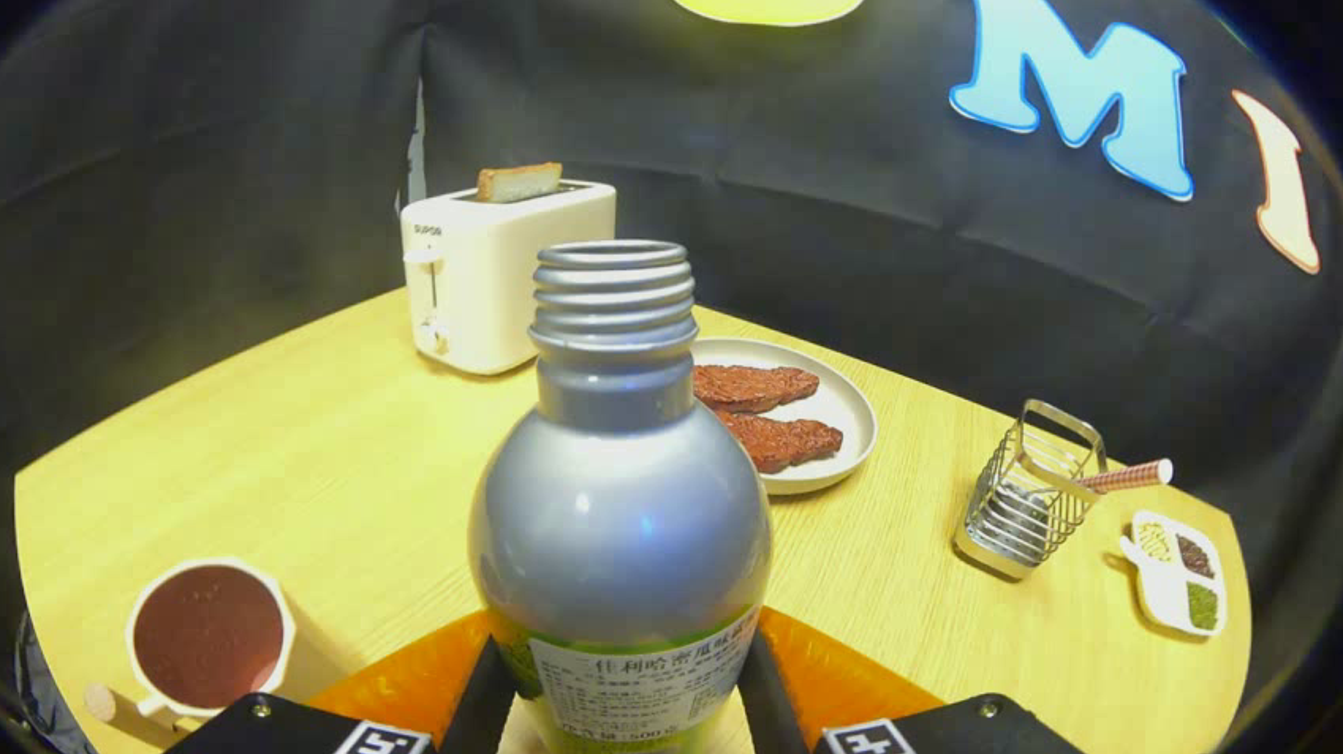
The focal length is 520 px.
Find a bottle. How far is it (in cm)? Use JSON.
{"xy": [617, 544], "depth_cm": 8.1}
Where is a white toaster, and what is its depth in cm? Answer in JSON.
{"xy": [476, 241], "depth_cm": 39.0}
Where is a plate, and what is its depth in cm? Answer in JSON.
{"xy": [836, 407], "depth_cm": 40.7}
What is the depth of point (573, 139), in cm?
69.9
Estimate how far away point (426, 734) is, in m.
0.074
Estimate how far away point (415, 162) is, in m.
0.881
